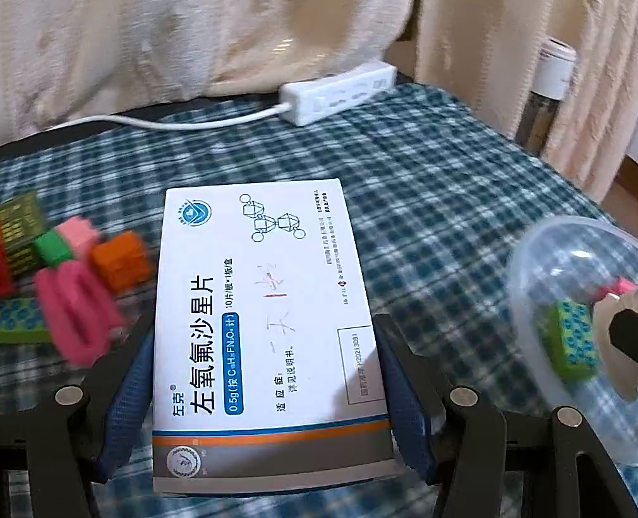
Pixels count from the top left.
1. Less than 50 cm from the camera: is that where point (501, 344) is?
yes
2. Less than 69 cm from the camera: is that where point (98, 74) is?
yes
3. Less than 50 cm from the camera: is that where point (23, 182) is?
yes
4. Less than 20 cm from the camera: is that where point (452, 129) is?
no
